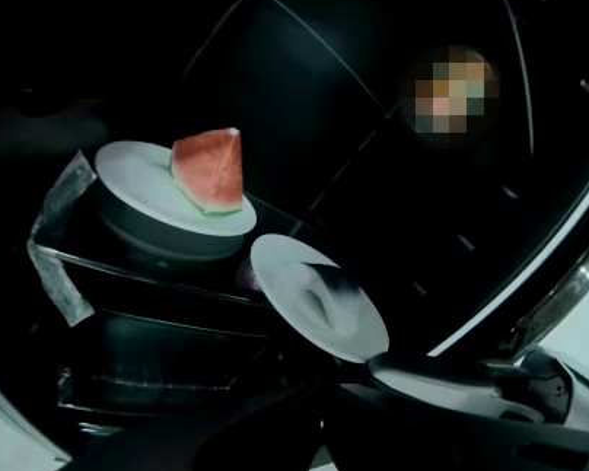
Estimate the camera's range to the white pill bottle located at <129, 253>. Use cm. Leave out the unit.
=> not in the image
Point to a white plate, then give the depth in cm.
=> <169, 188>, 17 centimetres
